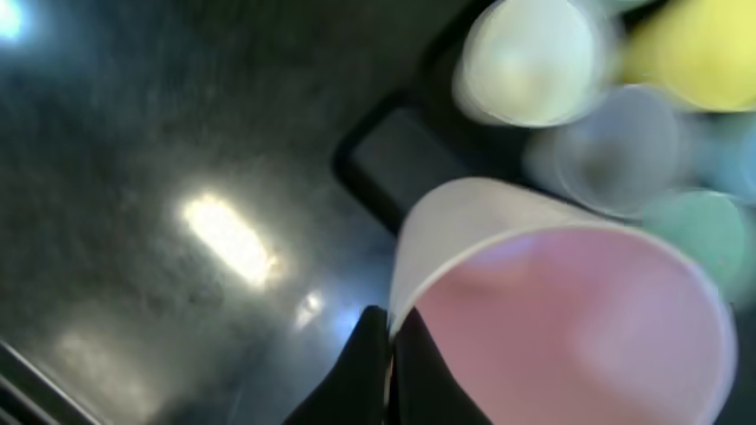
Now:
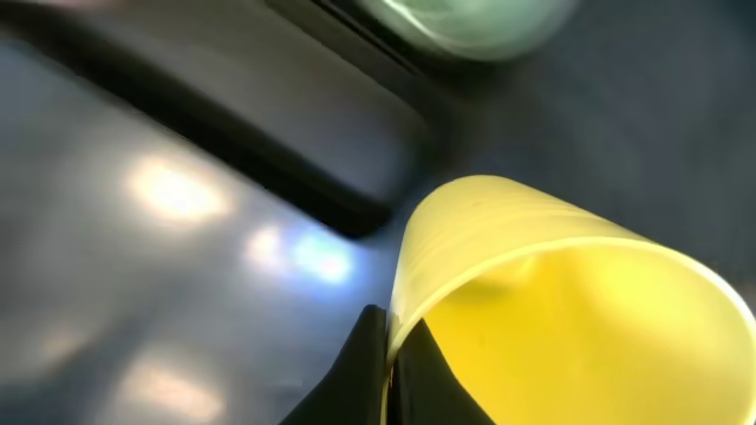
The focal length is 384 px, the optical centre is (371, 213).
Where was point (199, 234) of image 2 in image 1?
hidden
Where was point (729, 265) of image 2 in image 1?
out of view
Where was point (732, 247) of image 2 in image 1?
out of view
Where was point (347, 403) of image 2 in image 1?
on the gripper
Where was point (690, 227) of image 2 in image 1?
out of view
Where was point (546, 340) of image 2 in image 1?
out of view
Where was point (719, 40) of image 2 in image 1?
out of view
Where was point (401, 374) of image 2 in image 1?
on the gripper
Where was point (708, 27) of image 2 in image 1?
out of view
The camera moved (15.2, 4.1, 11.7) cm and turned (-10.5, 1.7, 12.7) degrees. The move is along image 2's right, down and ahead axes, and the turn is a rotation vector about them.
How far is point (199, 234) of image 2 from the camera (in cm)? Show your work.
Same point in image 1: hidden, so can't triangulate
Estimated depth ~ 23.0 cm
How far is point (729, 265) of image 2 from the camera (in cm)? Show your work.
Same point in image 1: out of view, so can't triangulate
Estimated depth ~ 28.6 cm
